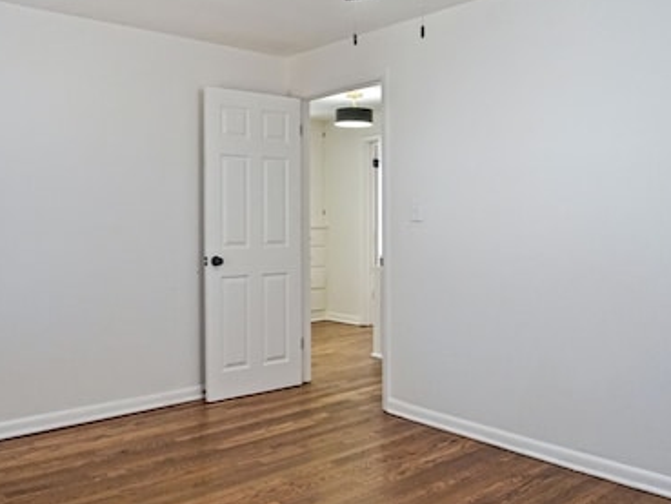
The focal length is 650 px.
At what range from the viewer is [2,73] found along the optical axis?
3418mm

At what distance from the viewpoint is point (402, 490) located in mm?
2998

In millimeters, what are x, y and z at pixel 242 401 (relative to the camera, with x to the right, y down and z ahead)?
(-636, 1010, 4380)

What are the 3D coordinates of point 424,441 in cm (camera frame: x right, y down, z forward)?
(48, 104, 370)

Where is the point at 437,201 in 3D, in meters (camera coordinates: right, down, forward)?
(0.59, -0.30, 3.95)

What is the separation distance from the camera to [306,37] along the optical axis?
4.34 metres

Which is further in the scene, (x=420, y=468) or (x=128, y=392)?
(x=128, y=392)

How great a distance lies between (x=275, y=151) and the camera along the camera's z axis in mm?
4654

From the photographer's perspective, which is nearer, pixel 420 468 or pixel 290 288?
pixel 420 468

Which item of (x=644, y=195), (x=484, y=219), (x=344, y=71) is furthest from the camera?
(x=344, y=71)

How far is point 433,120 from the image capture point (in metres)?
3.95

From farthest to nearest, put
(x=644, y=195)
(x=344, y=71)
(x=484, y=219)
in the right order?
(x=344, y=71) > (x=484, y=219) > (x=644, y=195)

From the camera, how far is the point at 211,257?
4304 millimetres

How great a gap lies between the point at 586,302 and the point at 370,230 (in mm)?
4395

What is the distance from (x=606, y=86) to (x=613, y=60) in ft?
0.38

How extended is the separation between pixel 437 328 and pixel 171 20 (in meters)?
2.44

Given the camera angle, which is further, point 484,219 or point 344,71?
point 344,71

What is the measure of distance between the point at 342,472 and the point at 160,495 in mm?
881

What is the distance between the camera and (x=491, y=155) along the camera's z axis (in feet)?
12.1

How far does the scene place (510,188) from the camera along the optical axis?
3623 millimetres

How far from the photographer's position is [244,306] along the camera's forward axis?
4.49 metres

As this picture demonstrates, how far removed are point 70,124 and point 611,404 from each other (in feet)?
10.7

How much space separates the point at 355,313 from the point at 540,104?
458cm
